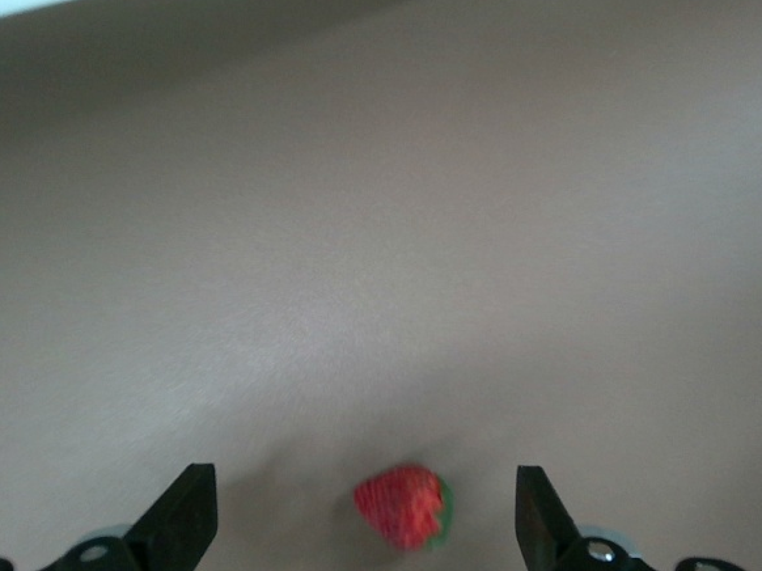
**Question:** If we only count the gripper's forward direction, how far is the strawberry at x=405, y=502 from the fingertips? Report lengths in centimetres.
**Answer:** 3.6 centimetres

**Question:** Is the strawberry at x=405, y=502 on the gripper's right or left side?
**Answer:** right

